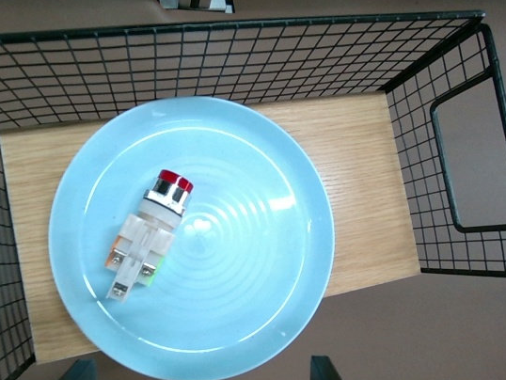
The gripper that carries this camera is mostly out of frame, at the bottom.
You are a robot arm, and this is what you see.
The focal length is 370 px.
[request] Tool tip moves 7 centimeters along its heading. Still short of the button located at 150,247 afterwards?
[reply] Nope.
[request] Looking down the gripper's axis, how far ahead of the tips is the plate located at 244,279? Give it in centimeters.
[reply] Approximately 9.2 centimeters.
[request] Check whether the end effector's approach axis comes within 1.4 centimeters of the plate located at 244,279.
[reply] Nope.
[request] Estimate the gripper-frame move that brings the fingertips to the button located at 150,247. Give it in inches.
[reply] 1.3 inches left, 1.9 inches up, 1.9 inches forward.
